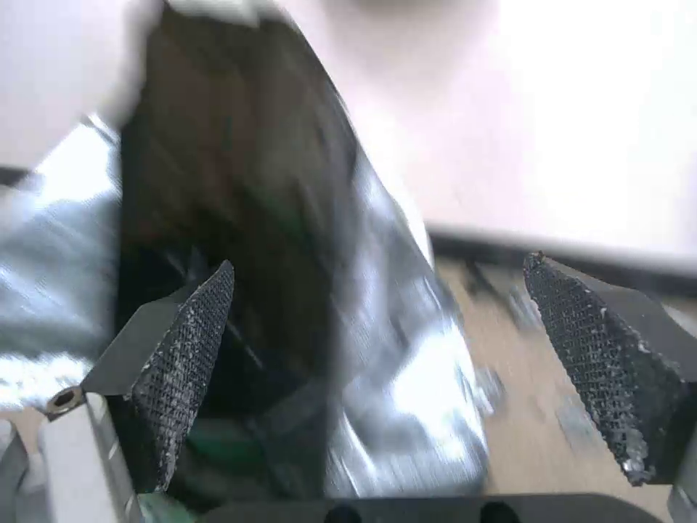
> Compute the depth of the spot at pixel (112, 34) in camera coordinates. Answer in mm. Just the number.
650
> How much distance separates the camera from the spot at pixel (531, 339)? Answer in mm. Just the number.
525
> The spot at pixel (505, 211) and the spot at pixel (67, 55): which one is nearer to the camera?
spot at pixel (505, 211)
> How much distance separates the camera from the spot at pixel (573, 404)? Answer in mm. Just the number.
458
